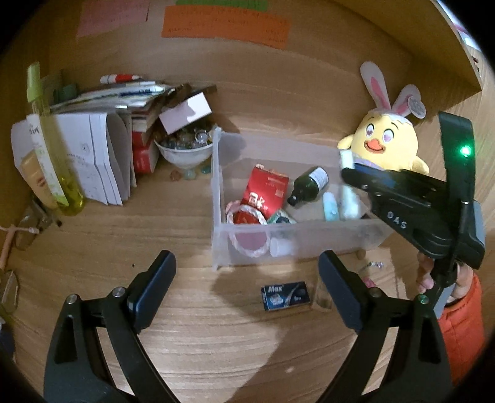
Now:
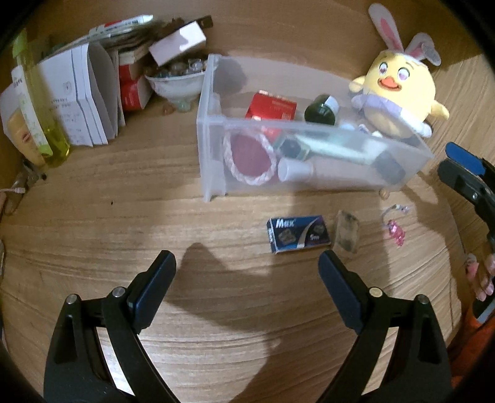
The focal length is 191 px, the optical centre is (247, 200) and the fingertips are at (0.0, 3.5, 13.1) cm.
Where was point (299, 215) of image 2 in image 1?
[286, 282]
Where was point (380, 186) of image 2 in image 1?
[357, 248]
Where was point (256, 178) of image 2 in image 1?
[255, 251]
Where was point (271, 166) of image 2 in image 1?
[266, 241]
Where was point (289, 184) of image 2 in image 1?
[279, 257]
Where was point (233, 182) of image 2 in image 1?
[236, 255]
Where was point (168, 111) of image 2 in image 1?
[176, 178]
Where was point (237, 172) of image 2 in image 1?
[239, 246]
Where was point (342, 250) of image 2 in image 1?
[319, 307]
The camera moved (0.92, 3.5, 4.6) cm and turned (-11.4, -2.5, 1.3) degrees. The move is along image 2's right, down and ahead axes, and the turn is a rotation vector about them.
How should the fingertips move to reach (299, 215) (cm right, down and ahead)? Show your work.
Same point in image 1: (286, 282)
Lens distortion: too large to triangulate
Estimated depth ≈ 16.1 cm
Right of the camera = (x - centre x) × depth / focal length = (299 - 247) × 16.1 / 191 = 4.4 cm
Down from the camera = (y - centre y) × depth / focal length = (215 - 200) × 16.1 / 191 = 1.3 cm
Offset = (right, down, depth) - fingertips = (4.4, 1.3, 16.1) - (0.0, 3.5, 13.1) = (4.4, -2.2, 3.0) cm
Would closing now pinch that exact spot? no
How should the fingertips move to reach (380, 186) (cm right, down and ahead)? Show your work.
Same point in image 1: (357, 248)
Lens distortion: too large to triangulate
Estimated depth ≈ 18.7 cm
Right of the camera ≈ 16.0 cm
Down from the camera ≈ -1.7 cm
Offset = (right, down, depth) - fingertips = (16.0, -1.7, 18.7) - (0.0, 3.5, 13.1) = (16.0, -5.2, 5.6) cm
Would closing now pinch that exact spot? no
